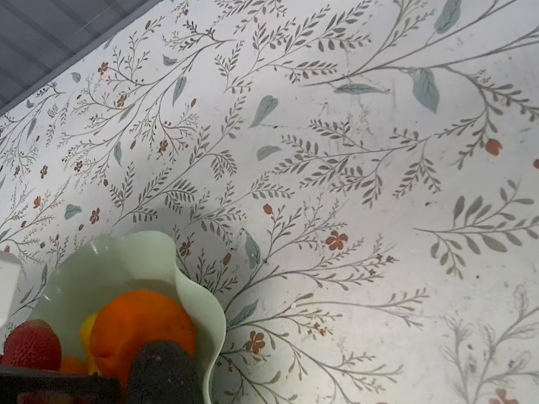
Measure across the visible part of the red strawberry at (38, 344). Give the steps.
Actual size: about 3.6 cm
Endpoints: (5, 340), (61, 347)
Apparent size = sqrt((61 - 5)^2 + (347 - 340)^2) = 56 px
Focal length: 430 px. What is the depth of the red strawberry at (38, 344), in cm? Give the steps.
Depth = focal length * actual size / apparent size = 430 * 3.6 / 56 = 27.6 cm
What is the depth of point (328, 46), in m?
0.350
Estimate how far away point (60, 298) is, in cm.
37.8
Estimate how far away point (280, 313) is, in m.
0.308
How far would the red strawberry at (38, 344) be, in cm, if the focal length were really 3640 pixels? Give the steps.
Depth = focal length * actual size / apparent size = 3640 * 3.6 / 56 = 234.0 cm
